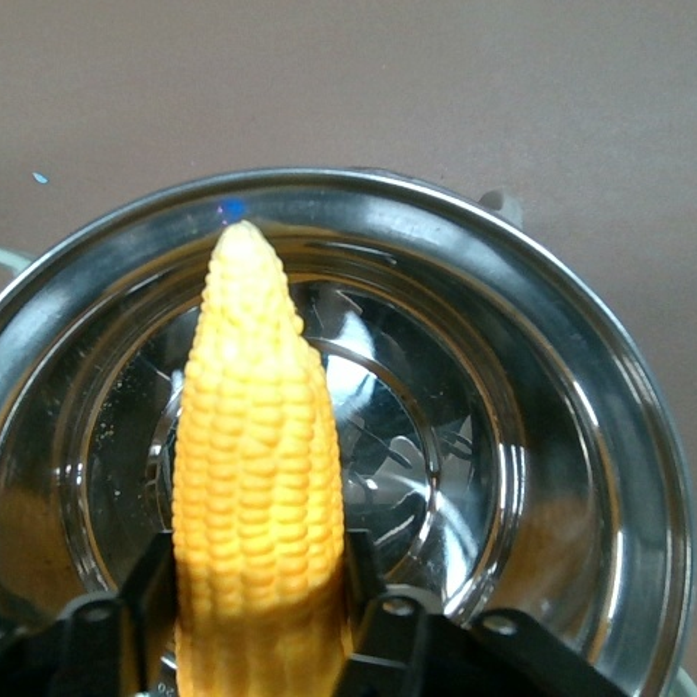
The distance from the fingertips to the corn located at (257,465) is 4.4 centimetres.
